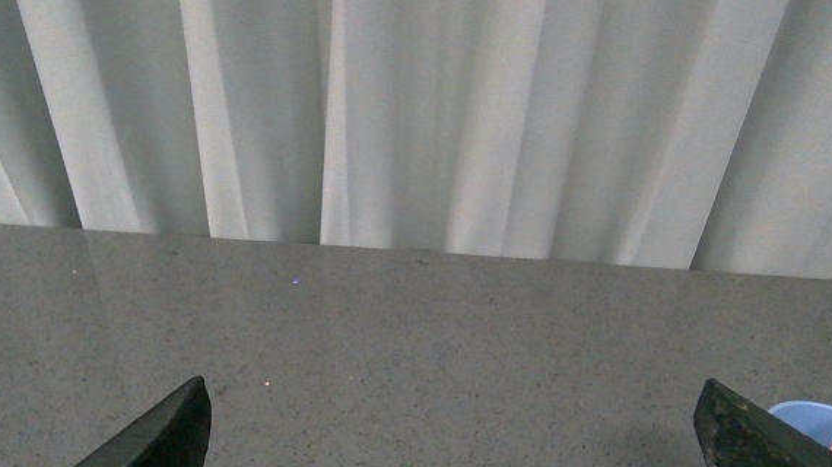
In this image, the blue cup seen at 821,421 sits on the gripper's right.
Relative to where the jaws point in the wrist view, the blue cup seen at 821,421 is 174 mm down.
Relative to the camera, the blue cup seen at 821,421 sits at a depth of 340 mm.
